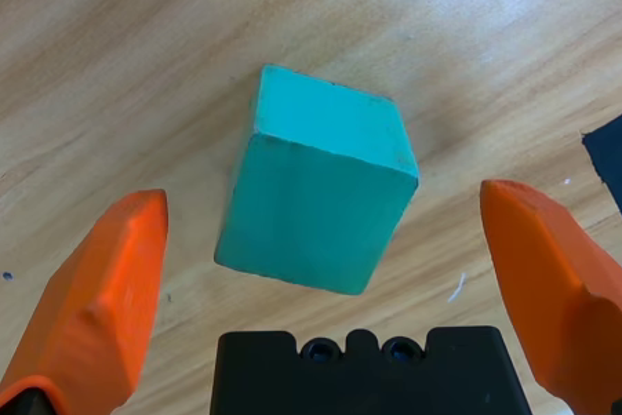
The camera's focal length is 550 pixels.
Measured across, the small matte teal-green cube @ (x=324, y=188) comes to 4 centimetres.
